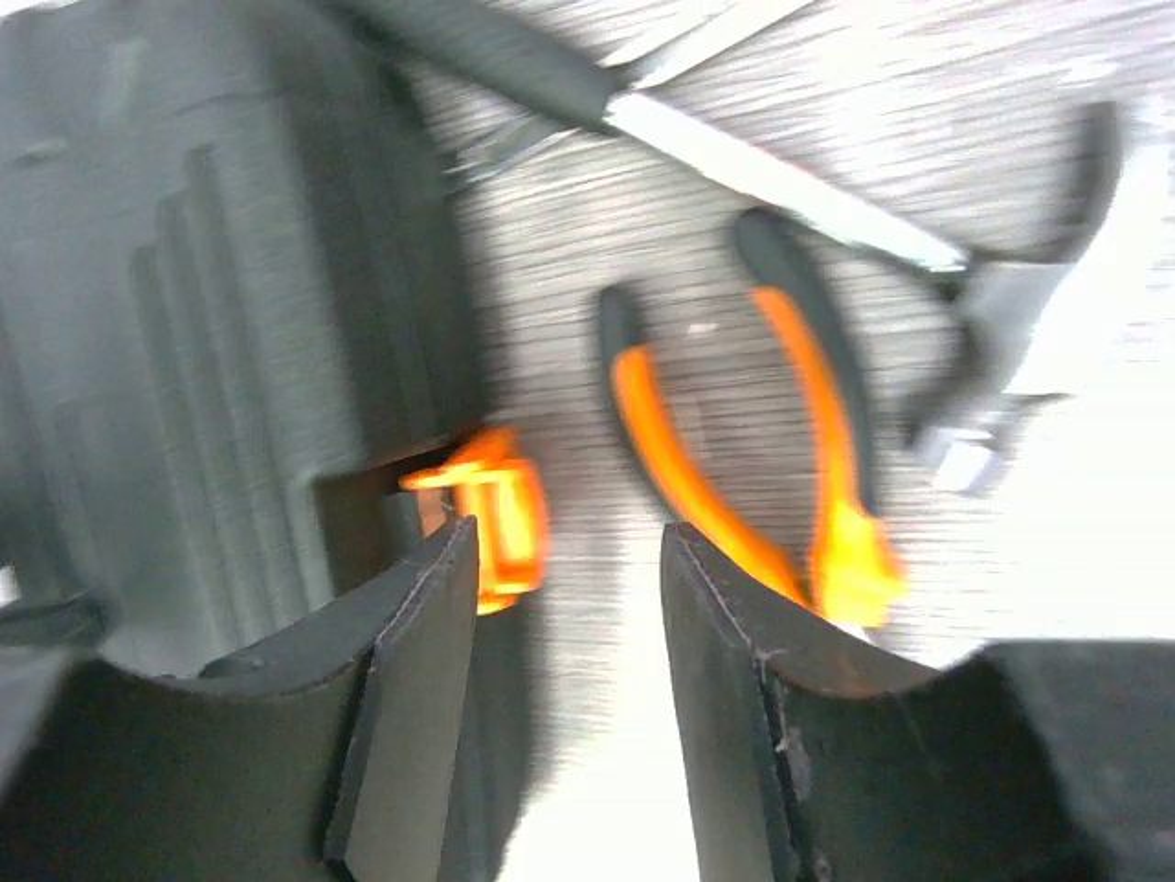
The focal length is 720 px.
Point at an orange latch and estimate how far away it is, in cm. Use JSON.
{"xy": [496, 482], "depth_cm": 16.9}
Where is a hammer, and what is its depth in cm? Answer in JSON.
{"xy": [1034, 316], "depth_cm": 13.1}
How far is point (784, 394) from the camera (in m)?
0.17
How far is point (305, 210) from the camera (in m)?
0.14
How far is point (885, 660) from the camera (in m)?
0.07
